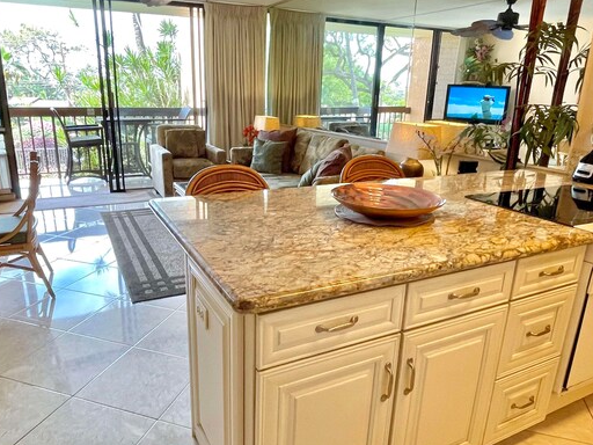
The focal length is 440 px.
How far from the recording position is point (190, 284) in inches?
57.6

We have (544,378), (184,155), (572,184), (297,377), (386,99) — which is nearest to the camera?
(297,377)

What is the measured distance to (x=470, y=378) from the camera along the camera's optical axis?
1489 millimetres

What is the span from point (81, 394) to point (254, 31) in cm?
555

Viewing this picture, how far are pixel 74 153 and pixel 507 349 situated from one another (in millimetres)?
6600

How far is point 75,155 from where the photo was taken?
21.3 feet

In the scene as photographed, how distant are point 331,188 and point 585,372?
4.32 ft

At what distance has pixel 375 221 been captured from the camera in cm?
159

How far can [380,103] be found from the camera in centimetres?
484

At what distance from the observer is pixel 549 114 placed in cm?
265

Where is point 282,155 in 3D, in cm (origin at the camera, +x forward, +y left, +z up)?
(520, 18, 79)

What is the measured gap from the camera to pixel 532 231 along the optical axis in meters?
1.57

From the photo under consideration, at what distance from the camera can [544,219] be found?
1726mm

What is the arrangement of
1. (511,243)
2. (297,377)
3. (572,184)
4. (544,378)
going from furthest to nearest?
(572,184) → (544,378) → (511,243) → (297,377)

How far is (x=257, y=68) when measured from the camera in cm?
641

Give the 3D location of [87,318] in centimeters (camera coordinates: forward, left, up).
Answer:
(264, 129, -59)

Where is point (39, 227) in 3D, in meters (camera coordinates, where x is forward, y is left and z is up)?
(4.25, 2.55, -0.05)

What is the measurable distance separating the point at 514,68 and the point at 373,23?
7.16 ft

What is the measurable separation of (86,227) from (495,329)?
3.95 m

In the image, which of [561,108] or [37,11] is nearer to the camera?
[561,108]

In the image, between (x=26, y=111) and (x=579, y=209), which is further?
(x=26, y=111)

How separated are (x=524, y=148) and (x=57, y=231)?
4151 mm

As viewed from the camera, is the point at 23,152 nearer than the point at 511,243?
No
